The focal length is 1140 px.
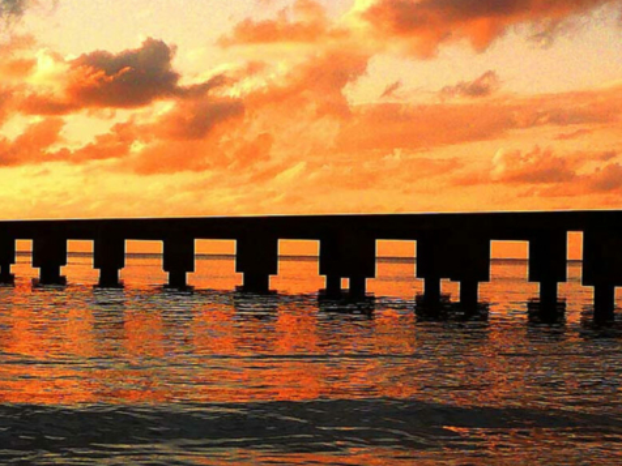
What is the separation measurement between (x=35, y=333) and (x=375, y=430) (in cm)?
996

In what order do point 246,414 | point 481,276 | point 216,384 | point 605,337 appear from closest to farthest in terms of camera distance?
point 246,414
point 216,384
point 605,337
point 481,276

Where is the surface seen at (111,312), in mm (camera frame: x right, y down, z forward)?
(-4036, 1626, 22813)

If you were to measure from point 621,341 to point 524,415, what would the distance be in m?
9.51

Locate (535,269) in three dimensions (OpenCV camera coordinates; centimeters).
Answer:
(558, 94, 2987)

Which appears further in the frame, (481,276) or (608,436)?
(481,276)

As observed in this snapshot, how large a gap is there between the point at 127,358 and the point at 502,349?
552 centimetres

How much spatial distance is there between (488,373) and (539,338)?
20.2 ft

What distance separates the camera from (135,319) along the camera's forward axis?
2083cm

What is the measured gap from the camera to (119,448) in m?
7.25

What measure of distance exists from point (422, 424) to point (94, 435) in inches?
97.4

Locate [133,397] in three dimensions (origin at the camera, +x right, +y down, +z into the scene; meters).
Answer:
(-1.54, 1.44, 9.80)

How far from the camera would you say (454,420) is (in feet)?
29.3

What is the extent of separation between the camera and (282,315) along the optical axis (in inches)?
912

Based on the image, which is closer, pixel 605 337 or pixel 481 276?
pixel 605 337

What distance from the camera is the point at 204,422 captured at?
28.0 feet

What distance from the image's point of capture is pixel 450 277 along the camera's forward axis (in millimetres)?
30349

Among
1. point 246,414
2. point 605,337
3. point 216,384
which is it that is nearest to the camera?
point 246,414

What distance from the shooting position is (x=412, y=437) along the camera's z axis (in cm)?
800

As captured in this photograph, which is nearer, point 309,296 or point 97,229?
point 309,296

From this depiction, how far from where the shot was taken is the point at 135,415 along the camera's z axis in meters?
8.72

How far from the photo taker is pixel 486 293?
41.9 meters

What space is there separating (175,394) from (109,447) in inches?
110
